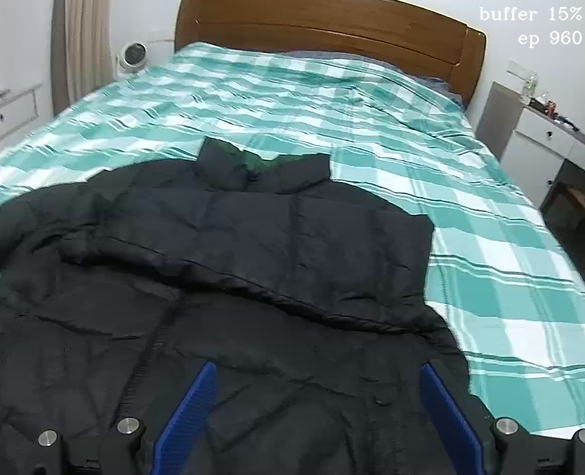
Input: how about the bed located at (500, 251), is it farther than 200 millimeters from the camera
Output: yep
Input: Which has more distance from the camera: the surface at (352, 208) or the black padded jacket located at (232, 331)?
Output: the surface at (352, 208)
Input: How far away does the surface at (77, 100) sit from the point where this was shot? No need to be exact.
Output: 1713 millimeters
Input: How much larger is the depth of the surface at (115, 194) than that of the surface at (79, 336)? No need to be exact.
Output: 172 millimeters
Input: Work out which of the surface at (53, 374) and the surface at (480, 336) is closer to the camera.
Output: the surface at (53, 374)
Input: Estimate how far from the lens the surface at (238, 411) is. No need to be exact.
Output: 179 millimeters
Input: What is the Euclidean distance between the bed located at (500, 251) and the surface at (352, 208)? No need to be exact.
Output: 287 millimeters
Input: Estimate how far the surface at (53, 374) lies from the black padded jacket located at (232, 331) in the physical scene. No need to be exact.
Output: 154 millimeters
